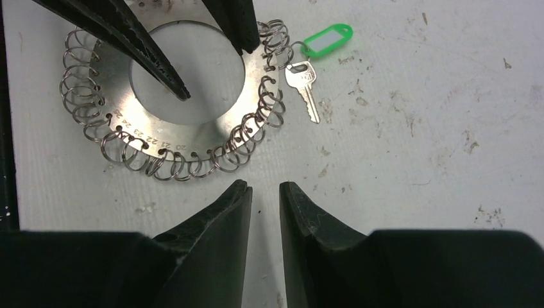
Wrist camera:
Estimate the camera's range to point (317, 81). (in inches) 9.1 inches
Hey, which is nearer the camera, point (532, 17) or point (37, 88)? point (37, 88)
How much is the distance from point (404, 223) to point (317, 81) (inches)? 5.3 inches
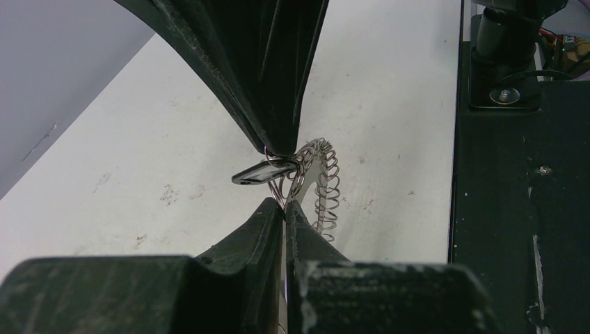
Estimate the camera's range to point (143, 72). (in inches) 26.1 inches
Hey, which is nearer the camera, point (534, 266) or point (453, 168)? point (534, 266)
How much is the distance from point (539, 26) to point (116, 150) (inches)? 24.4 inches
